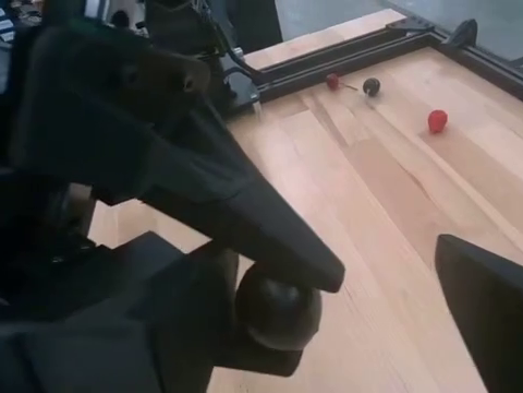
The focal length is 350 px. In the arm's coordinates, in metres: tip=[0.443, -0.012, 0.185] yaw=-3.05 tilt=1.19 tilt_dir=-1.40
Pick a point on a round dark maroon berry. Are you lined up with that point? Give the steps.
Round dark maroon berry: pixel (277, 309)
Where the gripper would land if lowered straight down: below the image
Offset right in the image ≈ -0.019 m
Offset up in the image ≈ -0.017 m, after correcting for the viewing angle (in raw pixels, the point is above the landing spot)
Image right, in the arm's axes = (cos(yaw), sin(yaw)) = (cos(-3.05), sin(-3.05)) = (-0.996, -0.091)
Image up, in the arm's axes = (-sin(yaw), cos(yaw)) = (0.091, -0.996)
Move = offset right × image right + offset up × image up = -0.019 × (-0.996, -0.091) + (-0.017) × (0.091, -0.996) = (0.017, 0.019) m
Target = tip + move = (0.443, -0.012) + (0.017, 0.019) = (0.460, 0.007) m
Length of the move = √(0.017² + 0.019²) = 0.025 m
Lined up (within 0.02 m)? 0.025 ≥ 0.02, so no
